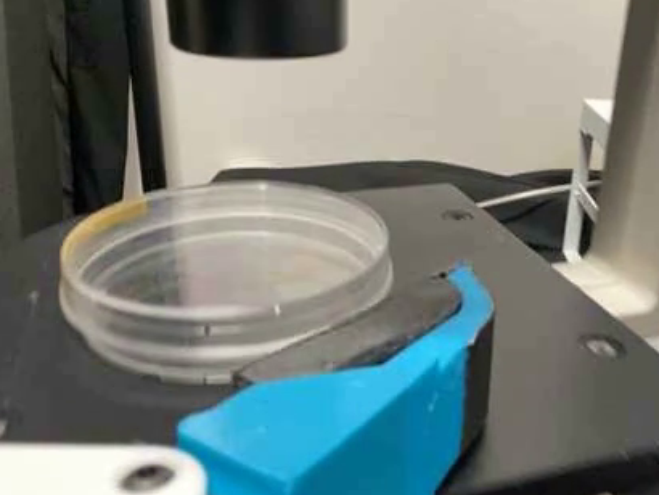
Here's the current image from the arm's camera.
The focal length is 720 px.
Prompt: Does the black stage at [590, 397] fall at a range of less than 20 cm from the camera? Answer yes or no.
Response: yes

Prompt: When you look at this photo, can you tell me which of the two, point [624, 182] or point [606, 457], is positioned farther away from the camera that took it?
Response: The farther one is point [624, 182].

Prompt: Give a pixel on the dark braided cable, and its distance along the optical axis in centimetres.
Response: I don't see the dark braided cable anywhere in the frame.

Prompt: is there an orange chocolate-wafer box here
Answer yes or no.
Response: no

